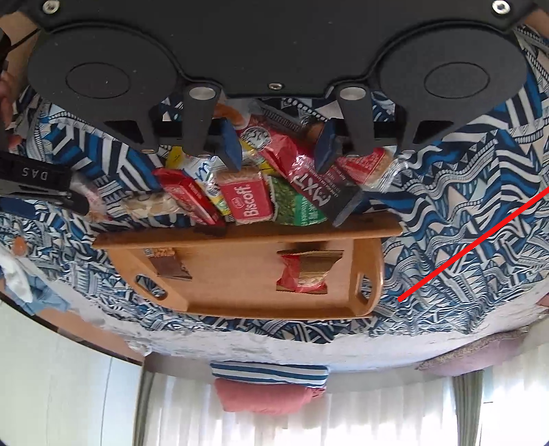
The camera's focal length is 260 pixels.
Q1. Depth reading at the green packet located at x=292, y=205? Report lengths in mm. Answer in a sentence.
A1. The camera is 196 mm from the green packet located at x=292, y=205.

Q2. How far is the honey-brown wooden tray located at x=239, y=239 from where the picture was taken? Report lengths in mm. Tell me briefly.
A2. Maybe 241 mm.

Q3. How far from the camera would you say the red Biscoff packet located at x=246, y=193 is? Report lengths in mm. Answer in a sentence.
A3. I'd say 195 mm.

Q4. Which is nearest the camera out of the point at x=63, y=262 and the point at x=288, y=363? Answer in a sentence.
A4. That would be the point at x=63, y=262.

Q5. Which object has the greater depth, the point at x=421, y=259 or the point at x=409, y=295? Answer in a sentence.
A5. That's the point at x=409, y=295.

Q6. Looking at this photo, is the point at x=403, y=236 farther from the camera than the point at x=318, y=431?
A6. No.

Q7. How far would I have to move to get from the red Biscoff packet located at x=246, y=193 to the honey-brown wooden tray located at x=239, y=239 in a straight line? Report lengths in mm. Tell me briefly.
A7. roughly 61 mm

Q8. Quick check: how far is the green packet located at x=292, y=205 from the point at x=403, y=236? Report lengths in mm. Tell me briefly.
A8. Close to 134 mm.

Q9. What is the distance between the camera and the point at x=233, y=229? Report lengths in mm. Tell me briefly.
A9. Looks like 246 mm.

